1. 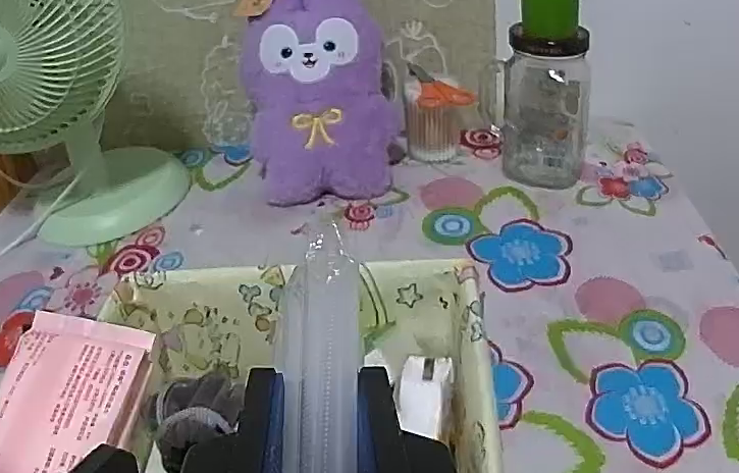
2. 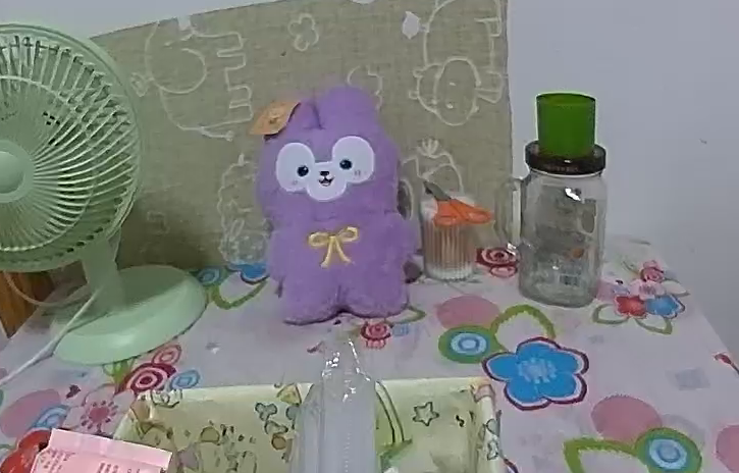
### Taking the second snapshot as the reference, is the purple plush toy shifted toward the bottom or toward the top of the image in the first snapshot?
Toward the top

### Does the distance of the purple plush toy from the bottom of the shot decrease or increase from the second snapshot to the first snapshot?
Increase

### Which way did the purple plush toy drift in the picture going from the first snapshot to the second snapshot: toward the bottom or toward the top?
Toward the bottom

